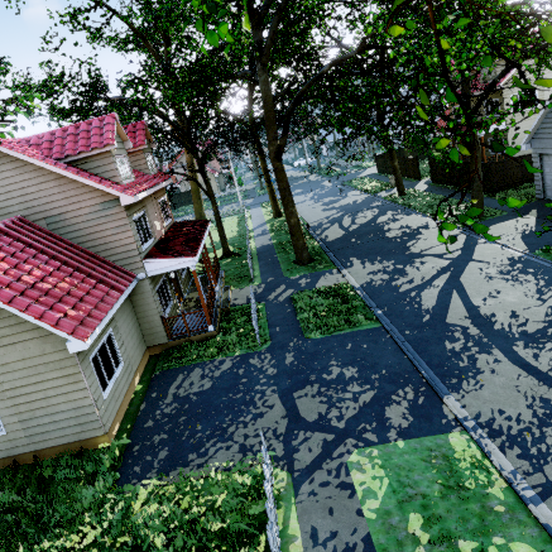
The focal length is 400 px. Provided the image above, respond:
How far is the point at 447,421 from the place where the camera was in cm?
1026

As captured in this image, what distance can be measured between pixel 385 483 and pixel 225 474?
3429 millimetres

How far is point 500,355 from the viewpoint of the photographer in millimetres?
12107

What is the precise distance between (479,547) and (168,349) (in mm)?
11751

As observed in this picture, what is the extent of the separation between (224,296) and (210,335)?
4.12 meters

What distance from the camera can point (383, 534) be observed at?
796cm

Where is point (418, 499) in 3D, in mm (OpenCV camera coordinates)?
(2647, 4183, 8480)

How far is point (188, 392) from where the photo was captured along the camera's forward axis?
13.2 metres

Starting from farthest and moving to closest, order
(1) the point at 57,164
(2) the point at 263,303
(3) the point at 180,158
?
(3) the point at 180,158
(2) the point at 263,303
(1) the point at 57,164

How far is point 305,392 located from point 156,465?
4438 millimetres

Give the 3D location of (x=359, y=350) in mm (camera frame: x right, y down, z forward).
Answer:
(2609, 2323, 13699)

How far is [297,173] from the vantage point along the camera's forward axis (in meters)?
70.3

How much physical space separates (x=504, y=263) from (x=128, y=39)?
133 ft

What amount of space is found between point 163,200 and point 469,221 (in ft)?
62.8

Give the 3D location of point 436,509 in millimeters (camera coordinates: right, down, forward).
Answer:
(2879, 4224, 8243)

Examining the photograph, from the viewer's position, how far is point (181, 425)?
11741 millimetres

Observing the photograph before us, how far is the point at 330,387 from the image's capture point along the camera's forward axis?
39.9 ft

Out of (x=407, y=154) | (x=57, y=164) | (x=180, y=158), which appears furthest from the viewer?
(x=180, y=158)

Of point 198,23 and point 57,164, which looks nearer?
point 198,23

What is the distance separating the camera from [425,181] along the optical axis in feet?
120

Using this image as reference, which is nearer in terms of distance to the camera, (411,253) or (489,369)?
(489,369)

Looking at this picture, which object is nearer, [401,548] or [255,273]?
[401,548]

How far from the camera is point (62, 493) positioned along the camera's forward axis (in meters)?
10.0
